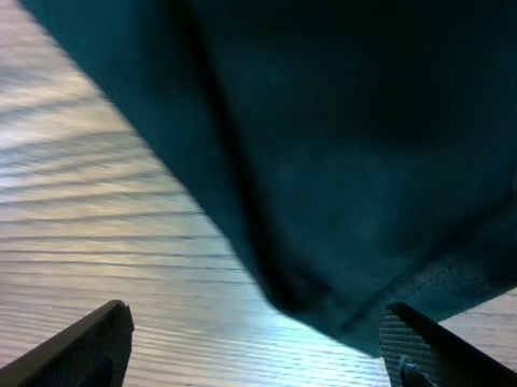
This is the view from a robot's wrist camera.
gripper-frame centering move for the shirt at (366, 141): right: 3 cm, up: 5 cm
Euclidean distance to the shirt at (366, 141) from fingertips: 6 cm
